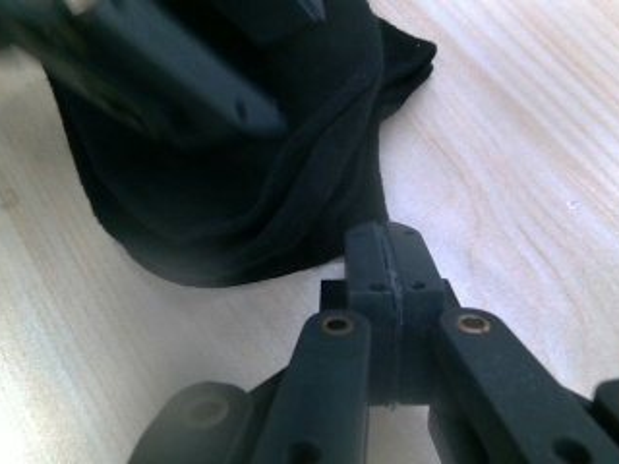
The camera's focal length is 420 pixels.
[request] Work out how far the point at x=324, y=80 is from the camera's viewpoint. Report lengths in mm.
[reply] 118 mm.
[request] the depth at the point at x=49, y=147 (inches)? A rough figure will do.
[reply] 5 in.
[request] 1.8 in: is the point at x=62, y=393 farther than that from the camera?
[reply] Yes.
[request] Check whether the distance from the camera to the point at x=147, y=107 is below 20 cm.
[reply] Yes.
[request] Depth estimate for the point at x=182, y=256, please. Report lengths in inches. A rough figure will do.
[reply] 4 in.
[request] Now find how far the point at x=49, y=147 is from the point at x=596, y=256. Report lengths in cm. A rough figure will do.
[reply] 16 cm.
